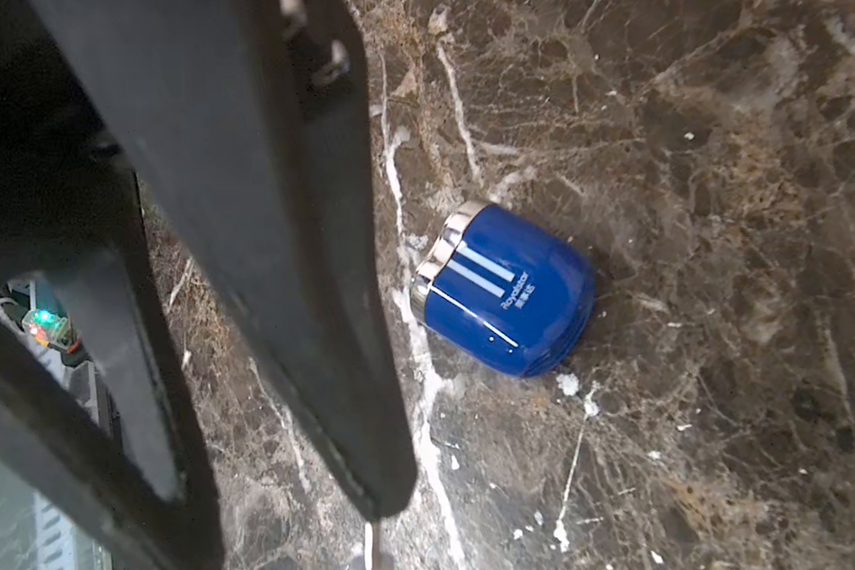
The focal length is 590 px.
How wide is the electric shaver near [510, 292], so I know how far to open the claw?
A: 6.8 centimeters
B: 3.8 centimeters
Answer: A: 6.8 centimeters
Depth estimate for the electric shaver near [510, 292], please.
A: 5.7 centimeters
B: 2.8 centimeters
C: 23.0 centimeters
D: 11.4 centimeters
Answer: C: 23.0 centimeters
